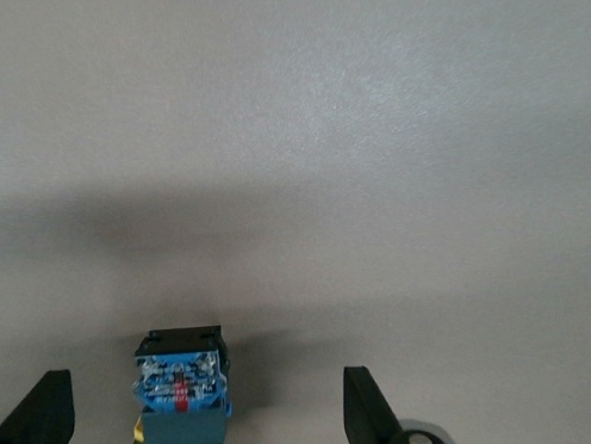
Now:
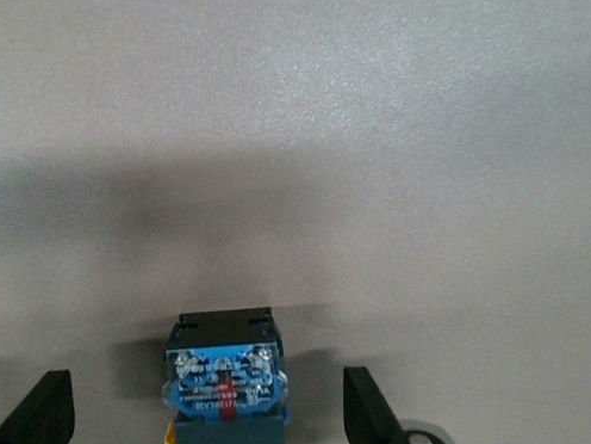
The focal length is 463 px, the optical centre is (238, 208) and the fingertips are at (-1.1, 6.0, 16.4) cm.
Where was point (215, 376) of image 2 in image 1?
[171, 376]
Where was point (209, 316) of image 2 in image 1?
[171, 332]
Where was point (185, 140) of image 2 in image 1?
[165, 177]
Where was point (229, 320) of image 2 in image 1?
[186, 335]
